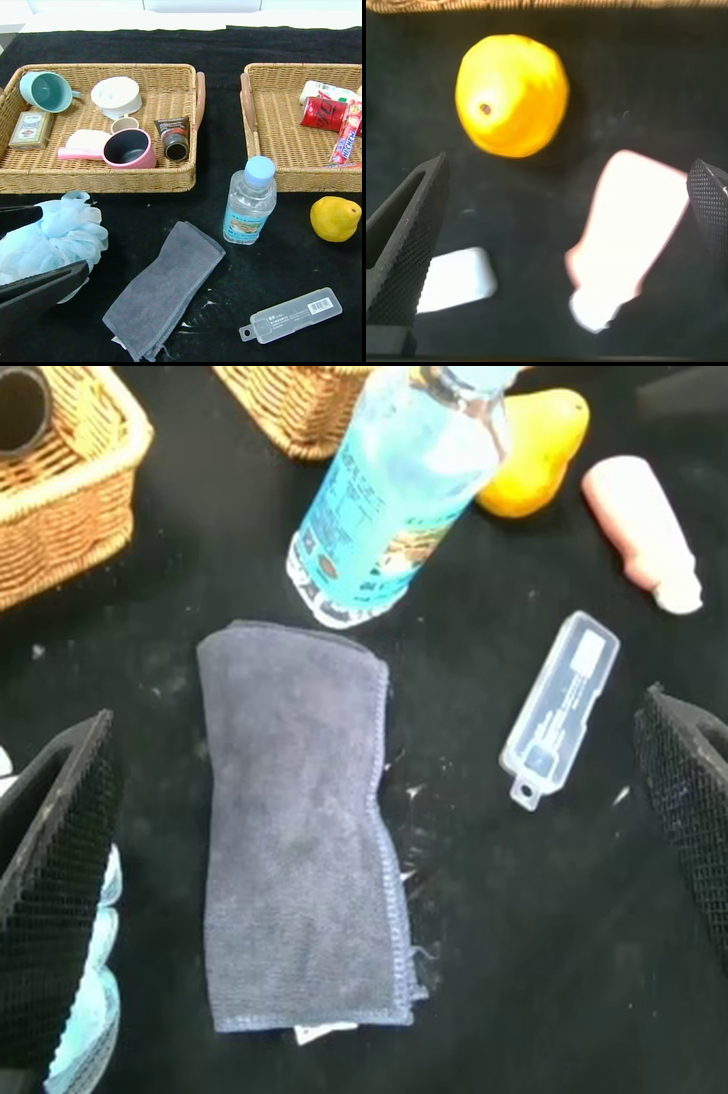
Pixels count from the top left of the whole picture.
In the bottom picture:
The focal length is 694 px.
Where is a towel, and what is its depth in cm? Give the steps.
Location: (294, 827)
Edge pixels: (296, 627), (315, 1027)
Span in pixels = sqrt((315 - 296)^2 + (1027 - 627)^2) = 400 px
True span: about 17.5 cm
Distance = focal length * true span / span in pixels = 694 * 17.5 / 400 = 30.4 cm
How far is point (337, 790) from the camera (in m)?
0.31
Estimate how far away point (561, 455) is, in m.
0.43
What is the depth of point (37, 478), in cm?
34.4
